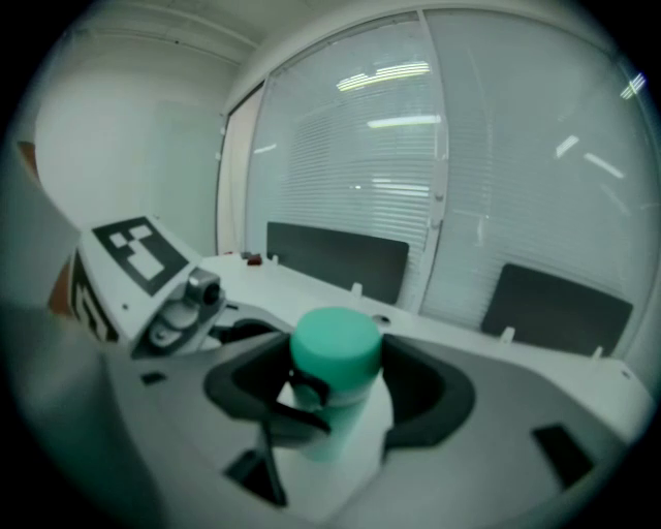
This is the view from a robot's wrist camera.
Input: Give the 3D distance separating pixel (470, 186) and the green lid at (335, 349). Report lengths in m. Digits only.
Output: 0.600
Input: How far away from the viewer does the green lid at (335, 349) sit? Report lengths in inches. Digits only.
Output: 2.8
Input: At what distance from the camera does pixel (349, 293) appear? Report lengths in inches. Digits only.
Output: 24.5
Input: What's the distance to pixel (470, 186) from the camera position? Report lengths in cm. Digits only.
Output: 37.3
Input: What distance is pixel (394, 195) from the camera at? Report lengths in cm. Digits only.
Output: 51.8
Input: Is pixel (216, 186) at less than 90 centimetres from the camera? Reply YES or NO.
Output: NO
